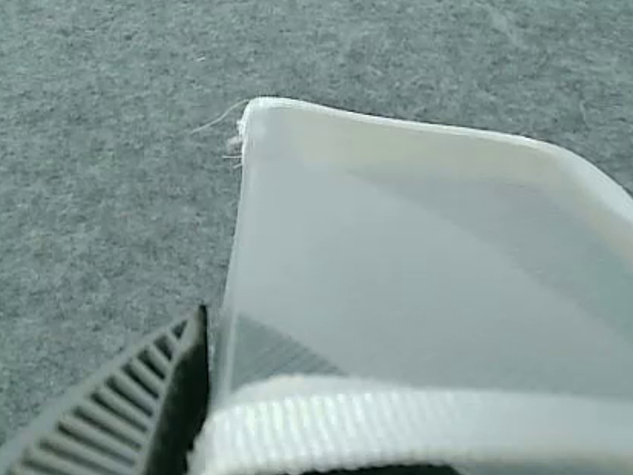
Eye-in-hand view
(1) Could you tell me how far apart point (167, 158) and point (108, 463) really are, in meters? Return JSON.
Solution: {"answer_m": 0.240}
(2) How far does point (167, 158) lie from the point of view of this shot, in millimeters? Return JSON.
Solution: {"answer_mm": 315}
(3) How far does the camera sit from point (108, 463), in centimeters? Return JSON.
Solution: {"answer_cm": 8.8}
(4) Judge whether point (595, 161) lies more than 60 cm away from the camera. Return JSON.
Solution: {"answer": false}
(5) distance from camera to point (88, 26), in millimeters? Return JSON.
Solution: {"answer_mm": 372}
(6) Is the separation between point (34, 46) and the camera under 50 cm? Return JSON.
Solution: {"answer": true}
